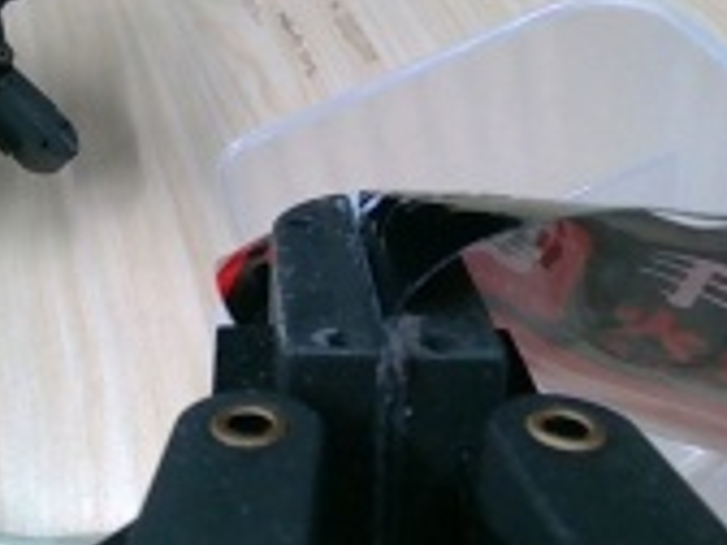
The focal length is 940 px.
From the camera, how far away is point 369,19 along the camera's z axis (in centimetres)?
41.5

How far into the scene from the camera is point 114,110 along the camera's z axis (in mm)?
413

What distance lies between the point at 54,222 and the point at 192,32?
0.396 feet

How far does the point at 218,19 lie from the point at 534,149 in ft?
0.70

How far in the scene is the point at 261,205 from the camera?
26.2cm

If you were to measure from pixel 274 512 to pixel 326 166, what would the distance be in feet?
0.67

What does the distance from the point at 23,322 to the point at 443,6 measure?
0.22 meters

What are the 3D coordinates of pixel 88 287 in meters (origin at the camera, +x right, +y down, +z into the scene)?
(-0.105, 0.006, 0.350)

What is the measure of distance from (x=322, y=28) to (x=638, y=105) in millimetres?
191

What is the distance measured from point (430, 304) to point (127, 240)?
29.1 cm

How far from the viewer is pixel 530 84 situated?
266 mm

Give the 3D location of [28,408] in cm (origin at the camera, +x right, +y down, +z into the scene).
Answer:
(-11.7, 4.8, 32.2)

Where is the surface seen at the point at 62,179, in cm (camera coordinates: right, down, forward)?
(-12.9, -4.0, 39.2)

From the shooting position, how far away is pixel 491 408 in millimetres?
78

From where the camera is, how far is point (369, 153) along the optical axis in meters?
0.26

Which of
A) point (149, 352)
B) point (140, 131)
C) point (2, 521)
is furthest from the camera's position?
point (140, 131)

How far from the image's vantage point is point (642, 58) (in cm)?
25.5

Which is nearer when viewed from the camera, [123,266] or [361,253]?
[361,253]

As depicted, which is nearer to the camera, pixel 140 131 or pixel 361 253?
pixel 361 253

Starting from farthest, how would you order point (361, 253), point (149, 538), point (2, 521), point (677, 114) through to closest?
point (2, 521), point (677, 114), point (361, 253), point (149, 538)

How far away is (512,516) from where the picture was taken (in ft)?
0.22

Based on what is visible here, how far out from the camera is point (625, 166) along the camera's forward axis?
275 mm
